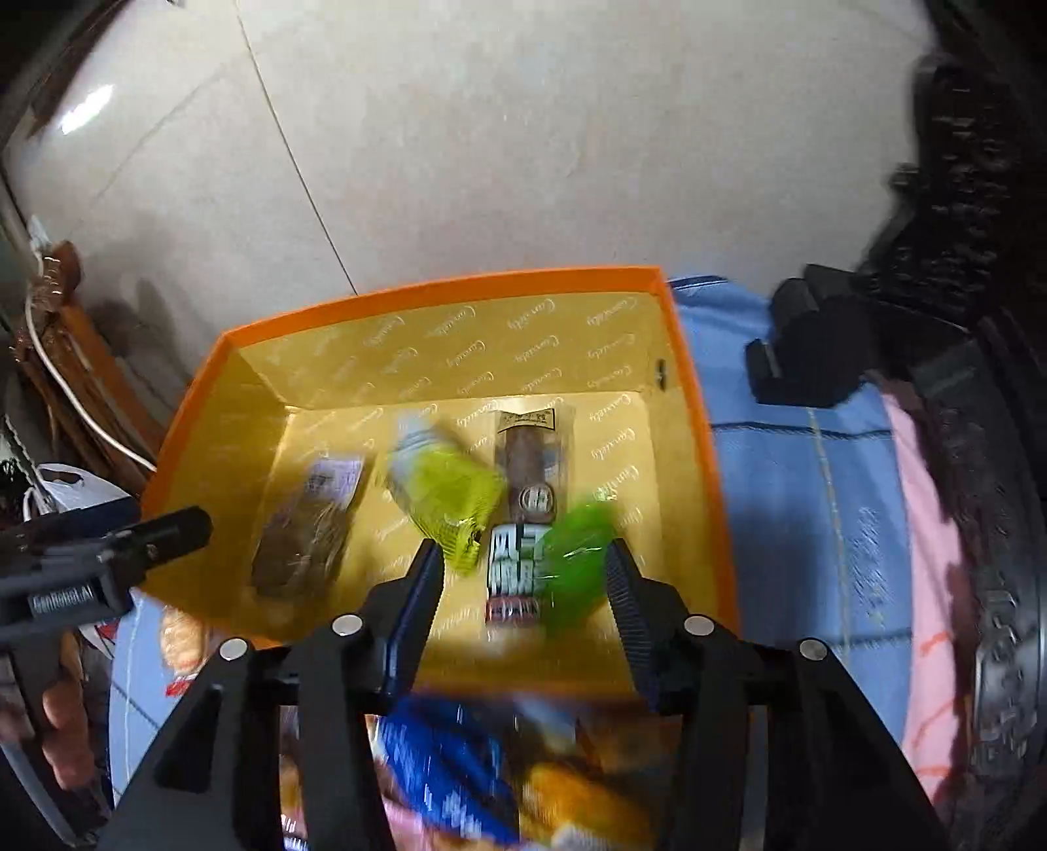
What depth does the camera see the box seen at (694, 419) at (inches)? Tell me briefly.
6.5 inches, roughly.
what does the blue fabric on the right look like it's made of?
It looks like denim.
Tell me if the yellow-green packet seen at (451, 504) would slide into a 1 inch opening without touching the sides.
no
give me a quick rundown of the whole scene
A gripper is reaching over an open box with orange edges and a yellow patterned lining, which holds a few packaged items, some of them motion-blurred. More colorful packages sit in front of the box, with blue and pink fabric to the right. A pale tiled floor fills the background.
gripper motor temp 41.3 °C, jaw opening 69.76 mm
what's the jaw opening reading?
69.76 mm
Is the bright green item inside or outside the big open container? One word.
Inside
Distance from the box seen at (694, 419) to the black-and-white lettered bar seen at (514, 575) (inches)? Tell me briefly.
~5.2 inches
